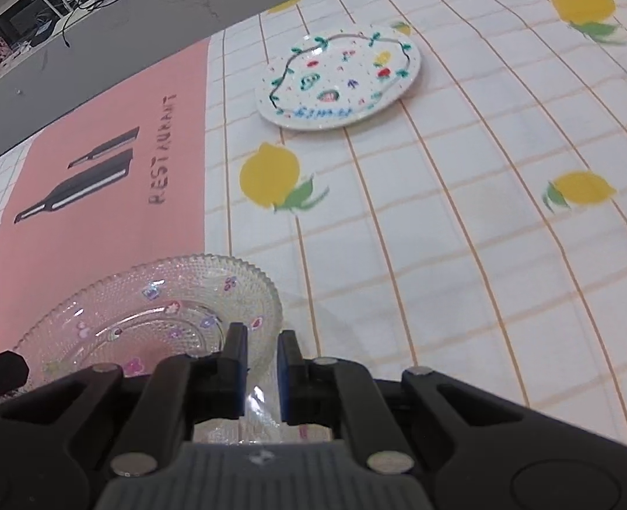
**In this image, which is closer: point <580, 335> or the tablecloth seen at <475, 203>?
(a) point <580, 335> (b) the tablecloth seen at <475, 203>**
(a) point <580, 335>

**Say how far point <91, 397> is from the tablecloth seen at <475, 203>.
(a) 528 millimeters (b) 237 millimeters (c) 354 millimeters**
(b) 237 millimeters

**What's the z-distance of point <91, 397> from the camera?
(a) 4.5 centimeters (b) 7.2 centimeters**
(b) 7.2 centimeters

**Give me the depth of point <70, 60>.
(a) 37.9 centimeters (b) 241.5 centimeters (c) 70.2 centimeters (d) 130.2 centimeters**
(d) 130.2 centimeters

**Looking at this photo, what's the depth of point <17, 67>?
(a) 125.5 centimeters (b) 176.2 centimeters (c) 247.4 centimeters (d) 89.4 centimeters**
(a) 125.5 centimeters

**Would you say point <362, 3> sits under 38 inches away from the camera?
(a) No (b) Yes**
(b) Yes

